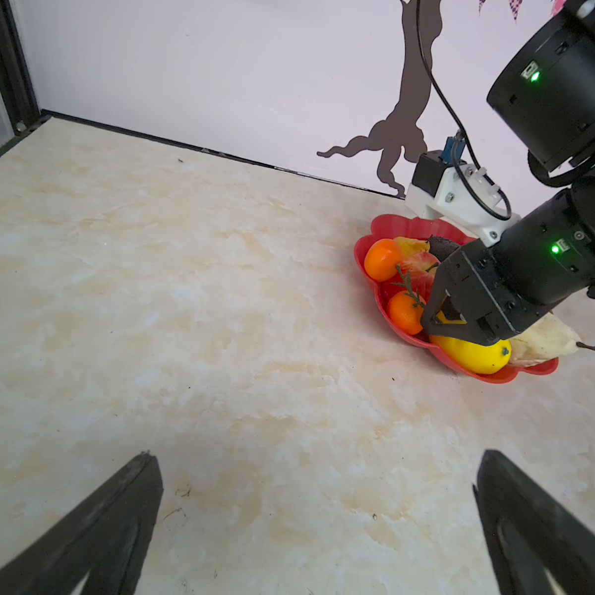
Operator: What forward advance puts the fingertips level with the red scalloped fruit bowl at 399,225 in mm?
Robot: 383
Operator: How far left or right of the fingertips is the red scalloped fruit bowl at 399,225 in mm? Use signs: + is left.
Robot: -119
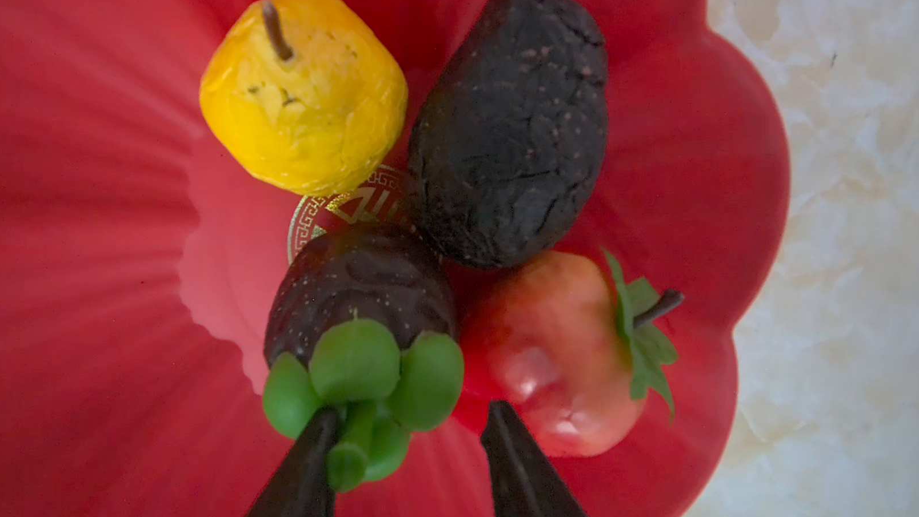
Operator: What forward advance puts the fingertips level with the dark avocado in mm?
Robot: 34
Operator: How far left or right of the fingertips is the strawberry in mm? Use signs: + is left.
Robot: -39
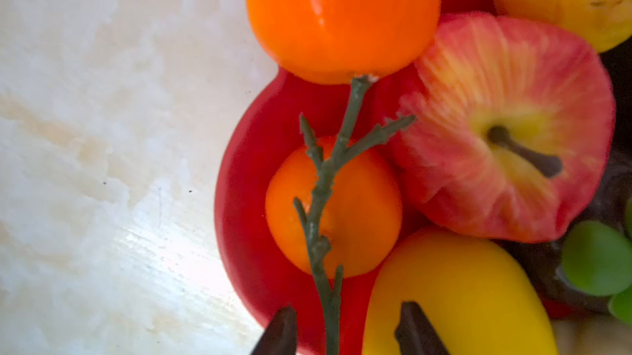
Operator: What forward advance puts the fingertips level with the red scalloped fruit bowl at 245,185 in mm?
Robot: 20
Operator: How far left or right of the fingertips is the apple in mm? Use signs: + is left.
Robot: -37
